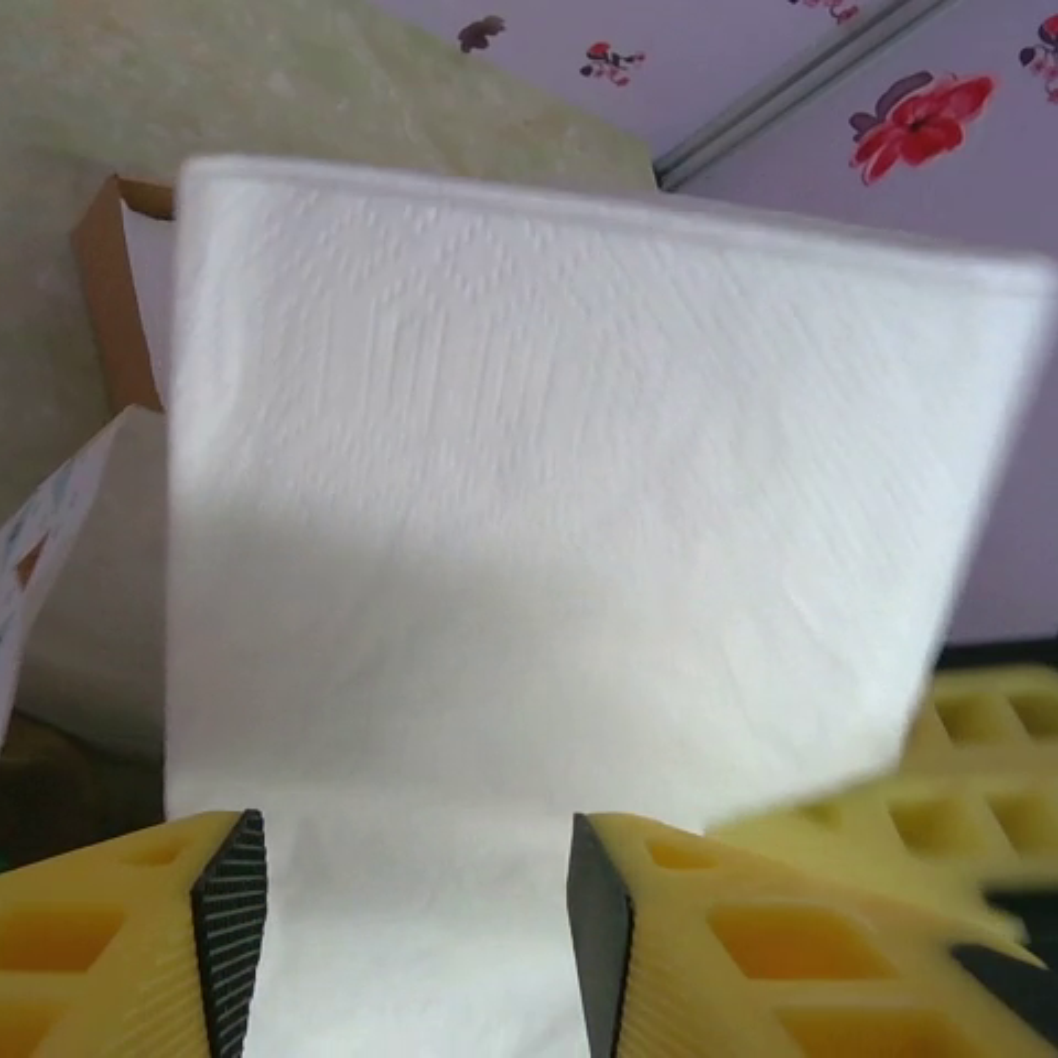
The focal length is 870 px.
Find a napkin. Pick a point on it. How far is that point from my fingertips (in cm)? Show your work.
Where the fingertips would meet: at (415, 799), depth ≈ 9.5 cm
Napkin: at (583, 554), depth ≈ 11.2 cm
Forward = object depth − fingertip depth = 11.2 − 9.5 = 1.7 cm
Right of the fingertips ≈ 2.2 cm
Down from the fingertips ≈ -2.6 cm
Straight-line distance = √(forward² + right² + down²) = √(1.7² + 2.2² + (-2.6)²) = 3.8 cm
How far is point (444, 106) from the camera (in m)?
0.696
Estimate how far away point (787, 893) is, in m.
0.071
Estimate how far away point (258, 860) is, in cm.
9.2
